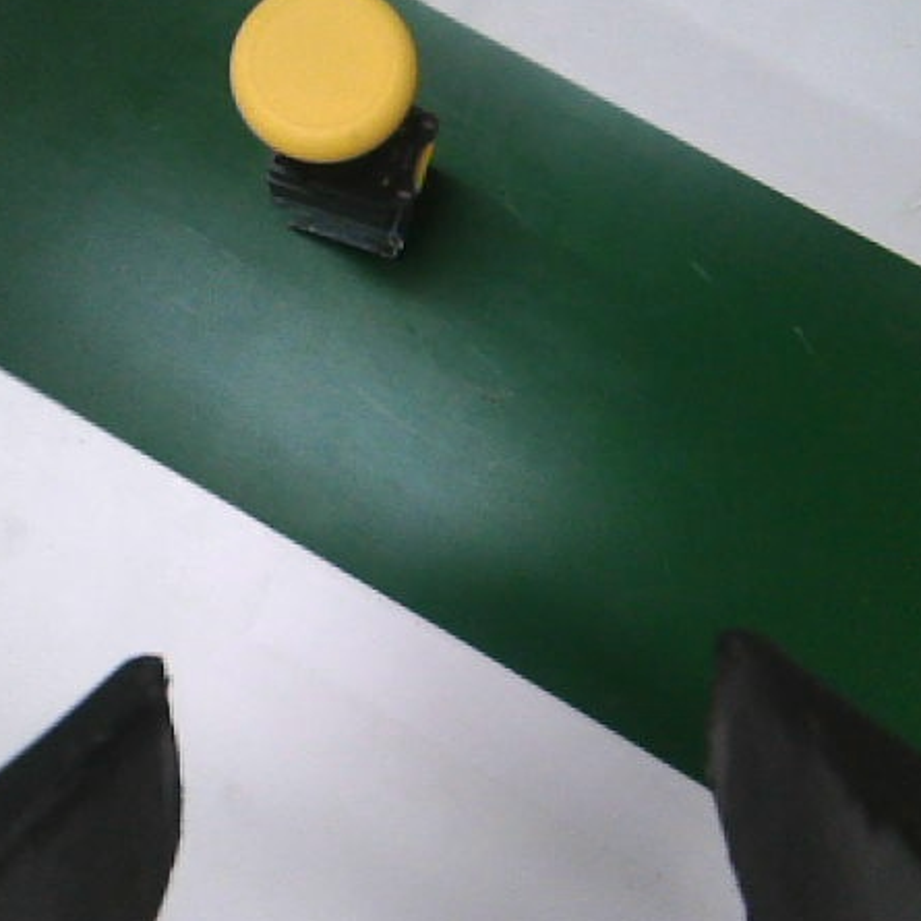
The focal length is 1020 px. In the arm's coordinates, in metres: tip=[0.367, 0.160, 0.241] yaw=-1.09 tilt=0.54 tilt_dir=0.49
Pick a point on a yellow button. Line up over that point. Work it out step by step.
Yellow button: pixel (325, 67)
Spot straight below the gripper: (456, 666)
Error right in the image ≈ -0.023 m
Error up in the image ≈ 0.119 m
Image right, in the arm's axes = (cos(yaw), sin(yaw)) = (cos(-1.09), sin(-1.09)) = (0.462, -0.887)
Image up, in the arm's axes = (-sin(yaw), cos(yaw)) = (0.887, 0.462)
Move = error right × image right + error up × image up = -0.023 × (0.462, -0.887) + 0.119 × (0.887, 0.462) = (0.095, 0.075) m
New position = tip + move = (0.367, 0.160) + (0.095, 0.075) = (0.462, 0.235) m
Distance to move = √(0.095² + 0.075²) = 0.121 m
Lined up before the move (within 0.02 m)? 0.121 ≥ 0.02, so no
